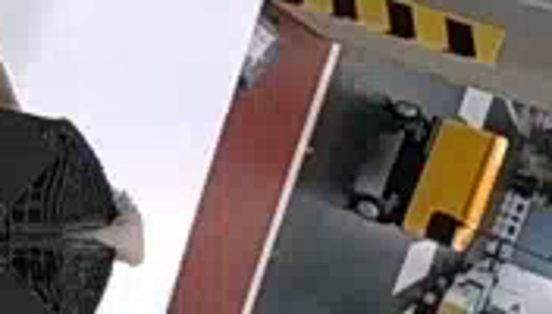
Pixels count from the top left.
Is the surface at (280, 284) more in the foreground than the surface at (95, 64)?

No

Find the distance between the surface at (265, 255) and the camera.

3.23 m

The surface at (409, 268) and the surface at (515, 221): distance?

8.48 m

